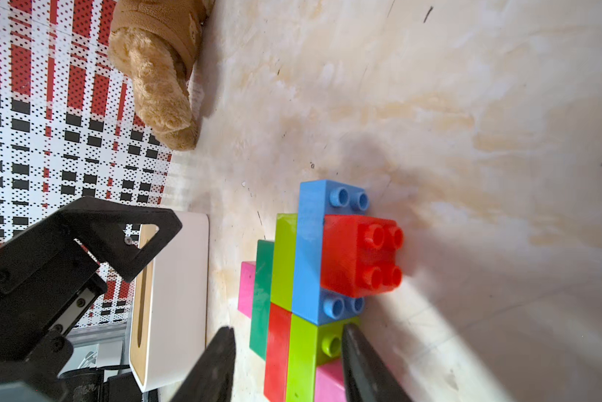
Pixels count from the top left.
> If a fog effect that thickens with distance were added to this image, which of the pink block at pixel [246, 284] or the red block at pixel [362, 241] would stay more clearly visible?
the red block
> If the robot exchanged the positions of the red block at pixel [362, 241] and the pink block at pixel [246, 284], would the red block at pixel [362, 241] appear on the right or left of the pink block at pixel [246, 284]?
left
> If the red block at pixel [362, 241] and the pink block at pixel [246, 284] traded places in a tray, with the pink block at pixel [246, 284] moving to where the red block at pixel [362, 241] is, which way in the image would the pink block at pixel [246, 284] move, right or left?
right
